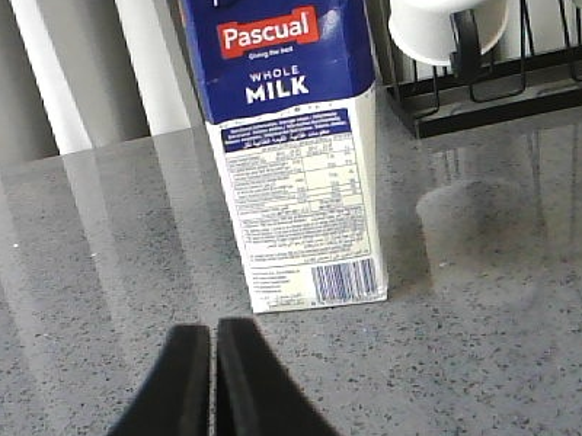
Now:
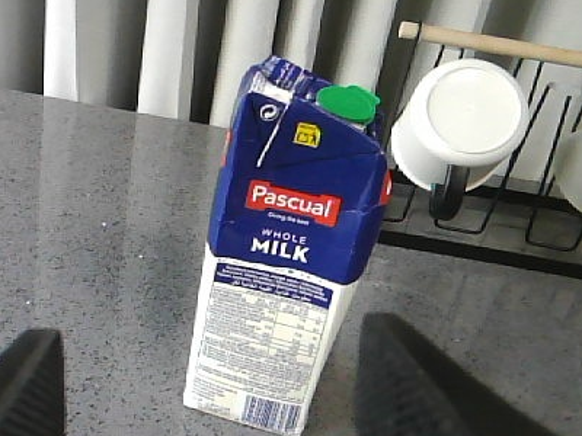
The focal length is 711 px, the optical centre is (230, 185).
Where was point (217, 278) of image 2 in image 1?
[227, 148]
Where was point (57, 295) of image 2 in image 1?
[104, 279]
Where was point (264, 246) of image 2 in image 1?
[259, 93]
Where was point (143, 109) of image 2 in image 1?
[156, 130]
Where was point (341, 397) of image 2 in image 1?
[421, 255]
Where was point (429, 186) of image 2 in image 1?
[447, 60]
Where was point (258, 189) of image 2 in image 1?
[228, 34]
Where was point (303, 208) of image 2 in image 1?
[281, 34]
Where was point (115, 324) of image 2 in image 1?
[169, 279]
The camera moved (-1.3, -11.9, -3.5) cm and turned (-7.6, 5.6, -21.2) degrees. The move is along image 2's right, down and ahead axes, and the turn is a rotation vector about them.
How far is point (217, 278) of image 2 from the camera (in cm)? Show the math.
Match in image 1: (227, 148)
Lens distortion: small
With the camera's turn undone = (227, 148) rotated by (7.6, -5.6, 21.2) degrees = (190, 43)
Disparity in y = 43 − 278 = -235 px
Pixels from centre = 43 − 185 = -142 px
Depth = (focal length × move down − pixels from centre × move ahead) / disparity = (711 × (-11.9) − (-142) × (-3.5)) / (-235) = (-8460.9 − 497) / (-235) = -8957.9 / (-235) = 38.1 cm
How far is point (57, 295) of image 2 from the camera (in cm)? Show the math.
Match in image 1: (104, 279)
Lens distortion: small
With the camera's turn undone = (104, 279) rotated by (7.6, -5.6, 21.2) degrees = (24, 122)
Disparity in y = 122 − 295 = -173 px
Pixels from centre = 122 − 185 = -63 px
Depth = (focal length × move down − pixels from centre × move ahead) / disparity = (711 × (-11.9) − (-63) × (-3.5)) / (-173) = (-8460.9 − 220.5) / (-173) = -8681.4 / (-173) = 50.2 cm
